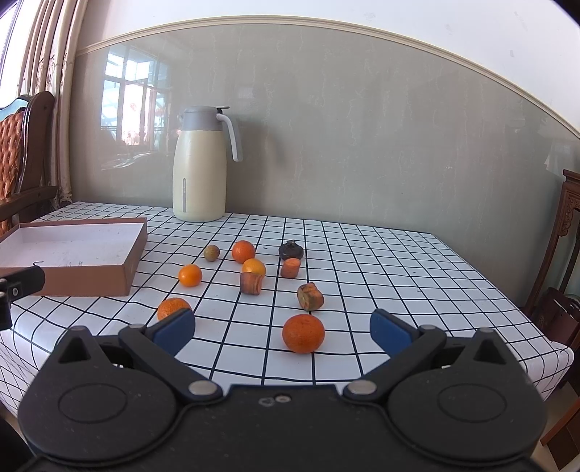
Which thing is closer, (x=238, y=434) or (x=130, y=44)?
(x=238, y=434)

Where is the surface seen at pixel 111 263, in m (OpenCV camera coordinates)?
(-0.294, 0.027, 0.397)

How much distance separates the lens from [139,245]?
0.417 m

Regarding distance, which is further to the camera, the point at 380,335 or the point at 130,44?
the point at 130,44

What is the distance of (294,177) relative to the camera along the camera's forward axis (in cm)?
72.1

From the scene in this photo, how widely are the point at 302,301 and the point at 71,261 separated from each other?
1.333 ft

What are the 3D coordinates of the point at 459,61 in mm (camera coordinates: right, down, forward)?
(541, -569, 550)

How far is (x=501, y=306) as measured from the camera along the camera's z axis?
1.188ft

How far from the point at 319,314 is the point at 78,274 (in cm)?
32.9

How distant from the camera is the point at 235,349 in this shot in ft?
0.879

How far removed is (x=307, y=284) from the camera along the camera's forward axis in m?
0.347

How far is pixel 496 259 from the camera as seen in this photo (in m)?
0.768

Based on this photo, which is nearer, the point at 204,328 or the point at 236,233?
the point at 204,328

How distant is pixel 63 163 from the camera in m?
0.679

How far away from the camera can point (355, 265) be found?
0.485m

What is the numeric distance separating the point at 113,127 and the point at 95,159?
130 mm

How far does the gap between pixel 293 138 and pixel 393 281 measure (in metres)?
0.456
